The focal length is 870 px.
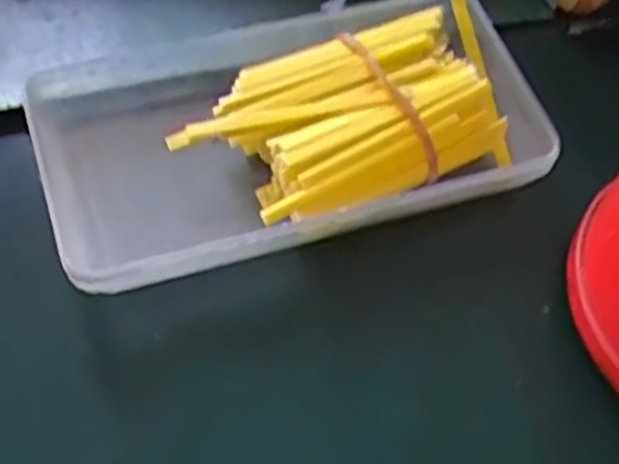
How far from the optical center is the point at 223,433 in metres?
0.248

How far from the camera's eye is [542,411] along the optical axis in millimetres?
250

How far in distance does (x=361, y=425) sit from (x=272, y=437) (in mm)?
26

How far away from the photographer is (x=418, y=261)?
26.9 cm

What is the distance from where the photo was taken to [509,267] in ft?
0.888

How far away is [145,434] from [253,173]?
8.9 cm

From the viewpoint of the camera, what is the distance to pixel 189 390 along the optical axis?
0.823ft

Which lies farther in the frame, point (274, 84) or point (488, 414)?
point (274, 84)

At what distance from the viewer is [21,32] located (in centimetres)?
30.7

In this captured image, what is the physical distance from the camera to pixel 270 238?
9.93 inches

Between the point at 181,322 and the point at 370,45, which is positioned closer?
the point at 181,322

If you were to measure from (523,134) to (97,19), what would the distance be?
15.6cm

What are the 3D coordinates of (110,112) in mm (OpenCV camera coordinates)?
(-66, -39, 289)

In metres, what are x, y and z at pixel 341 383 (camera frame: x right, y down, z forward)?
(0.009, 0.044, 0.253)

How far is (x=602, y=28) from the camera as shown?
13.22 inches

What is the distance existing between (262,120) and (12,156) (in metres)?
0.084

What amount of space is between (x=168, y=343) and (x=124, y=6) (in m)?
0.133

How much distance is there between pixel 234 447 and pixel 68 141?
0.114 m

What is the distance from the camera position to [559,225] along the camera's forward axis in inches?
10.81

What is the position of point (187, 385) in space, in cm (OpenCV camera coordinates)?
(-3.5, 4.5, 25.1)

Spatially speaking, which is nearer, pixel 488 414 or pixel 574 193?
pixel 488 414
